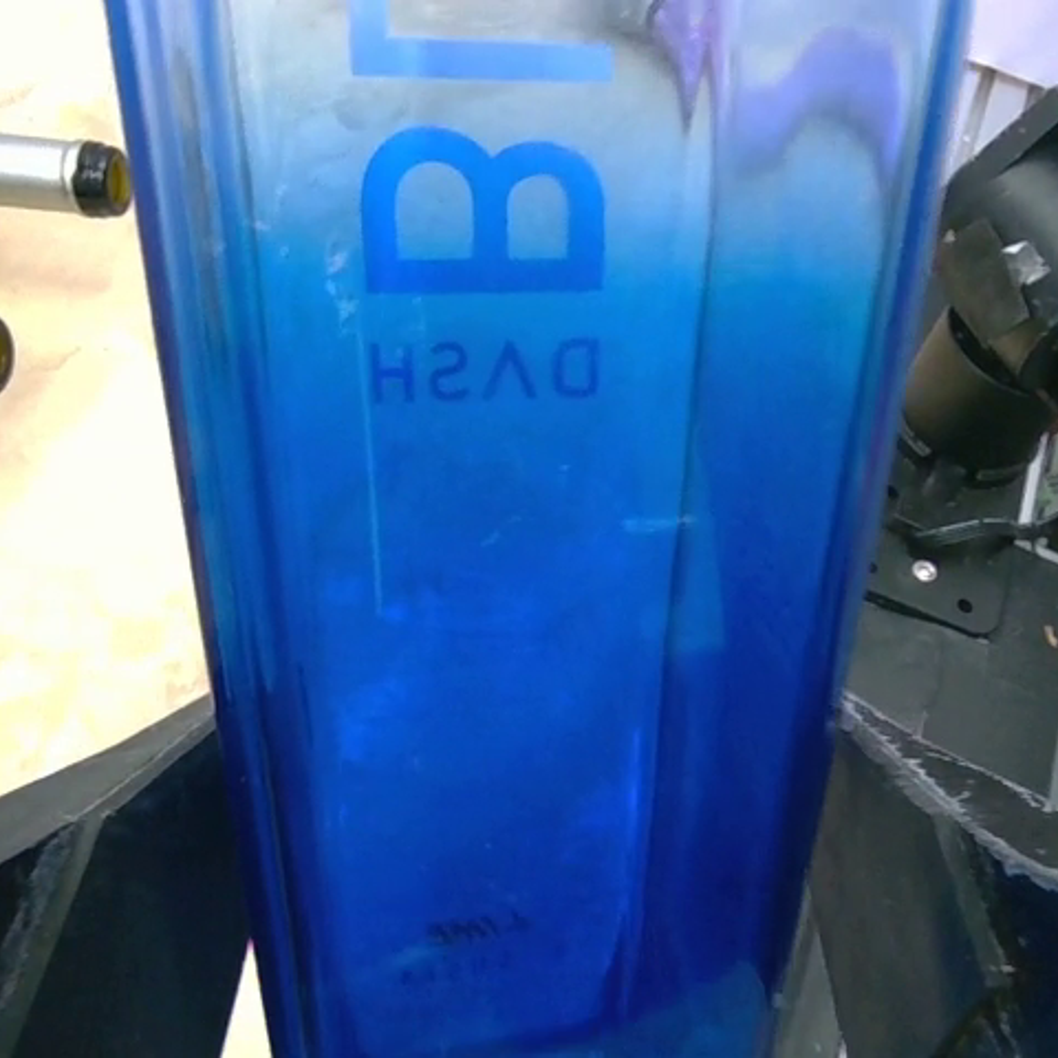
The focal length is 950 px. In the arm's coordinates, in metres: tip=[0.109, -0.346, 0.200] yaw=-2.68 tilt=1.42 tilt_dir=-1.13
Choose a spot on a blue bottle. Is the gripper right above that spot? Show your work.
Blue bottle: pixel (534, 221)
Going straight down, the gripper lands at: (534, 692)
Error right in the picture ≈ -0.006 m
Error up in the picture ≈ 0.001 m
Picture right, in the arm's axes = (cos(yaw), sin(yaw)) = (cos(-2.68), sin(-2.68)) = (-0.895, -0.445)
Picture up, in the arm's axes = (-sin(yaw), cos(yaw)) = (0.445, -0.895)
Move = error right · picture right + error up · picture up = -0.006 · (-0.895, -0.445) + 0.001 · (0.445, -0.895) = (0.006, 0.002) m
New position = tip + move = (0.109, -0.346) + (0.006, 0.002) = (0.115, -0.344) m
Distance to move = √(0.006² + 0.002²) = 0.006 m
Lined up (within 0.02 m)? 0.006 < 0.02, so yes
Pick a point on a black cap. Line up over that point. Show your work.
Black cap: pixel (100, 181)
Going straight down, the gripper lands at: (534, 692)
Error right in the picture ≈ -0.168 m
Error up in the picture ≈ 0.255 m
Picture right, in the arm's axes = (cos(yaw), sin(yaw)) = (cos(-2.68), sin(-2.68)) = (-0.895, -0.445)
Picture up, in the arm's axes = (-sin(yaw), cos(yaw)) = (0.445, -0.895)
Move = error right · picture right + error up · picture up = -0.168 · (-0.895, -0.445) + 0.255 · (0.445, -0.895) = (0.264, -0.153) m
New position = tip + move = (0.109, -0.346) + (0.264, -0.153) = (0.373, -0.499) m
Distance to move = √(0.264² + (-0.153)²) = 0.305 m
Lined up before moving (within 0.02 m)? 0.305 ≥ 0.02, so no
